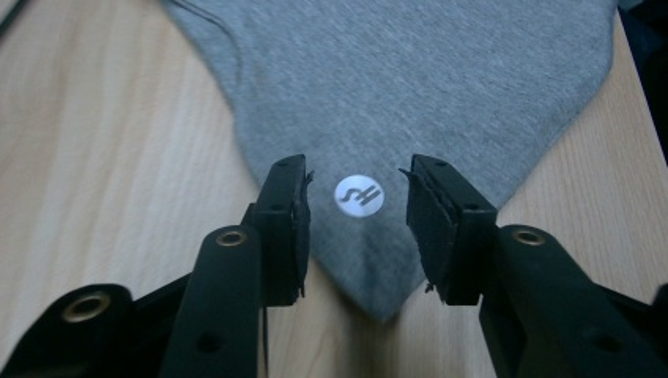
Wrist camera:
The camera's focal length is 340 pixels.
the round white label at (359,194) range from camera ... 0.13 m.
true width of the round white label at (359,194) ... 0.02 m.
